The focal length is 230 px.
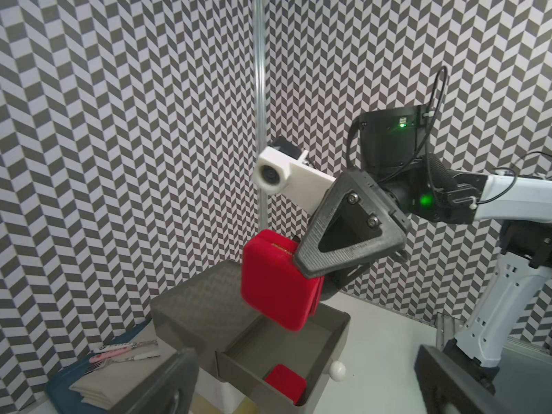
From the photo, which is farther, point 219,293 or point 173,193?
point 173,193

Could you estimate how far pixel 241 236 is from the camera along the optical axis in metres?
0.91

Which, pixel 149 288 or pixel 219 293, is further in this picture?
pixel 149 288

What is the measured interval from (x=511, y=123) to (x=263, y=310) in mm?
730

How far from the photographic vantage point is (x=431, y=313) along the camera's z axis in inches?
27.60

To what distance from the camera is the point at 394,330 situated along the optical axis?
63.4cm

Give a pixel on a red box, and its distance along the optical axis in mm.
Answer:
(277, 283), 146 mm

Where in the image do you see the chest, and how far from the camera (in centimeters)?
[195, 301], 44.1 centimeters

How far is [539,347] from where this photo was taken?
0.55 m

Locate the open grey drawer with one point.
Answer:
(329,354)

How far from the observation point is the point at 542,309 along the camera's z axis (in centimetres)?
53.9

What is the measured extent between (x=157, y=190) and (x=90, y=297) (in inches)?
10.52

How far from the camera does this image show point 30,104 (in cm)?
43.9

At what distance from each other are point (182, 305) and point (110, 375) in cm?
24.7

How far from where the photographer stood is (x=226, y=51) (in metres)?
0.72

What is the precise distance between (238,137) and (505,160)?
76.2cm

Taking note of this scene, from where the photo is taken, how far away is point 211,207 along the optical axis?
77.6 centimetres

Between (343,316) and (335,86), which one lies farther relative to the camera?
(335,86)

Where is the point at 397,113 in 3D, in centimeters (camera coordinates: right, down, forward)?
(12.4, -8.8, 23.1)

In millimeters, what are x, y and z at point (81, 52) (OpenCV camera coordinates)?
(-353, -262, 476)
